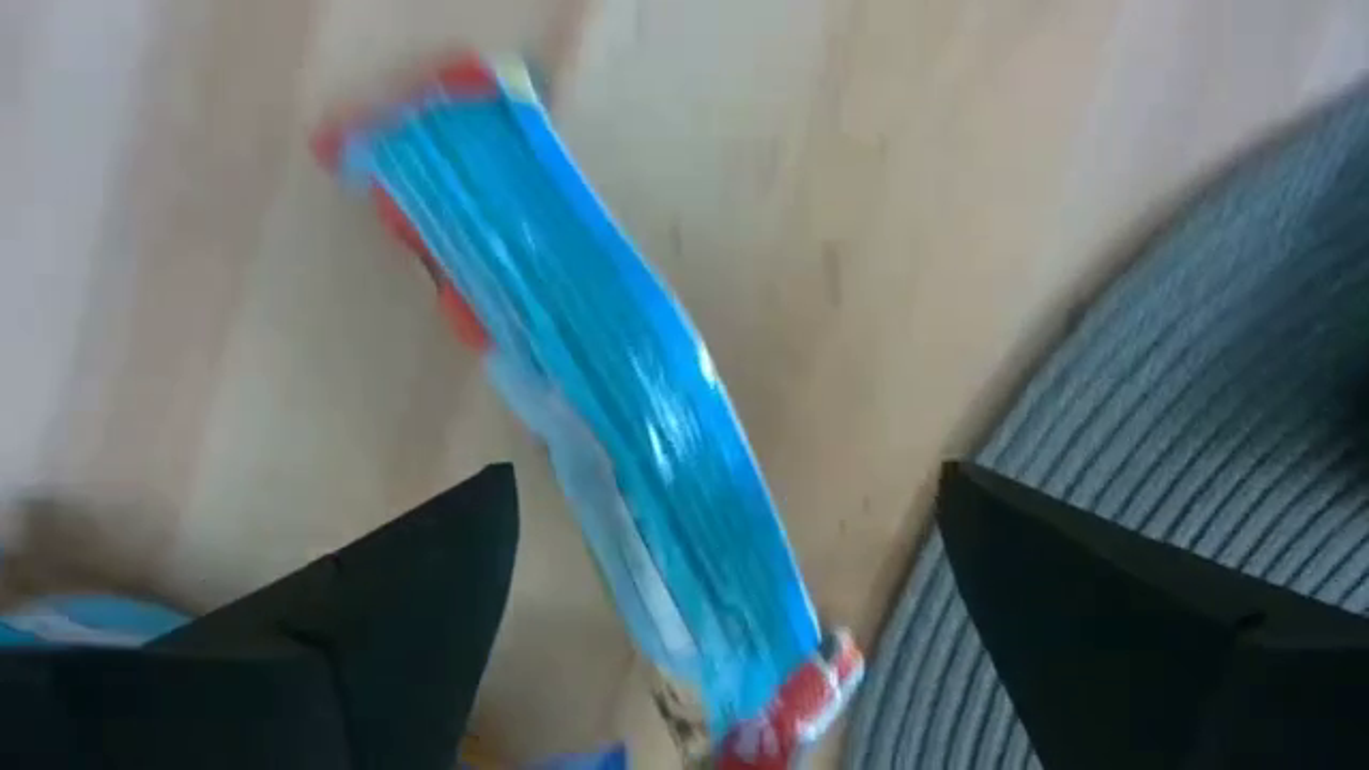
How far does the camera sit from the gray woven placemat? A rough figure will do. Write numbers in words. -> thirteen centimetres
